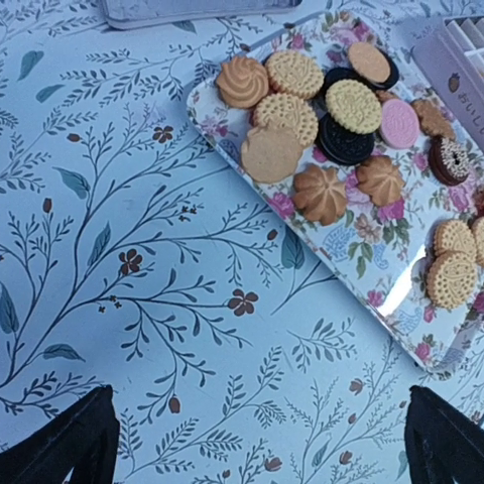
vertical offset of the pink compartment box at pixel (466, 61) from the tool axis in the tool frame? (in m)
0.129 meters up.
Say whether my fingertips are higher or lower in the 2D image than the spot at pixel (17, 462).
Higher.
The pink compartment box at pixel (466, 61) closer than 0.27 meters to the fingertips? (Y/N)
N.
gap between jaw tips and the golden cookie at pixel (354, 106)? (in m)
Approximately 0.222 meters.
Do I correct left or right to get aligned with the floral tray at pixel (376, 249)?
Right.
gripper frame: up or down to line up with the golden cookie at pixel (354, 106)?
Up.
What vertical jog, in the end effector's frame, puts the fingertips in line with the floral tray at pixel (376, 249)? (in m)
0.027 meters down.
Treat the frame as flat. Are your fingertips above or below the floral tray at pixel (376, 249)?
Below.
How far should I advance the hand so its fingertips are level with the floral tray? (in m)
Approximately 0.157 meters.
